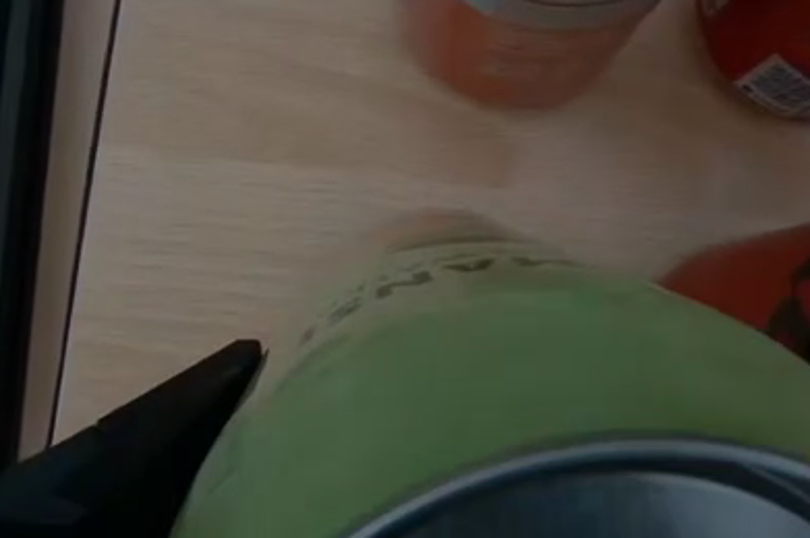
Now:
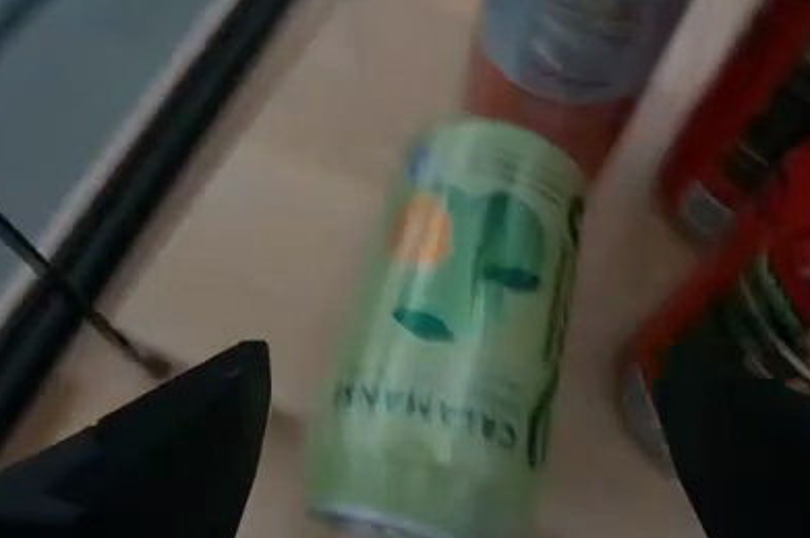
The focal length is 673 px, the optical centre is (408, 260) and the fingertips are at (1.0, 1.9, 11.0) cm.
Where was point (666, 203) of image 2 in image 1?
[721, 75]
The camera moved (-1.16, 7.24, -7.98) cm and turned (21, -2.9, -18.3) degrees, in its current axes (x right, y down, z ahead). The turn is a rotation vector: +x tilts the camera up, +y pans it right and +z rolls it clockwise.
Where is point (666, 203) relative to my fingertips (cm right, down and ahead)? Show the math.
In image 1: (721, 75)
Lens distortion: small
Without the rotation = (721, 75) rotated by (-21, 2.9, 18.3) degrees = (765, 436)
Parallax in y = 436 - 203 = 233 px
Pixels from centre = 436 - 260 = 176 px
Depth = (focal length * move down - pixels from centre * move ahead) / parallax = (673 * 7.24 - 176 * (-7.98)) / 233 = (4872.52 - (-1404.48)) / 233 = 6277 / 233 = 26.9 cm
Right of the camera = (x - centre x) * depth / focal length = (666 - 408) * 26.9 / 673 = 10.3 cm
Down from the camera = (y - centre y) * depth / focal length = (203 - 260) * 26.9 / 673 = -2.3 cm
From the fingertips = (right, down, depth) - fingertips = (10.3, -2.3, 26.9) - (1.0, 1.9, 11.0) = (9.3, -4.2, 15.9) cm
Between the fingers? no
